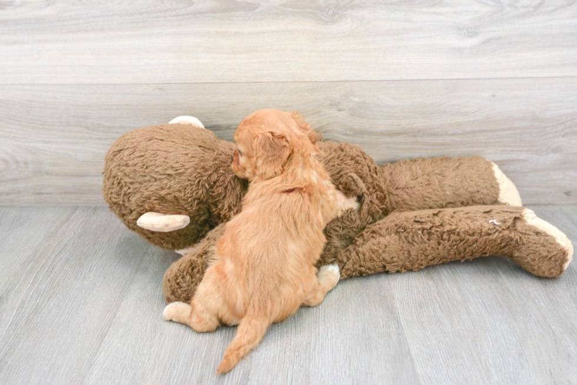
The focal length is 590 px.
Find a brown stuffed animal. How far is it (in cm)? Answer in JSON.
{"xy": [357, 241], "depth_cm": 79.4}
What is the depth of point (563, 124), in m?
0.883
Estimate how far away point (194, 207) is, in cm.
75.4
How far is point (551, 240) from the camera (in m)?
0.747
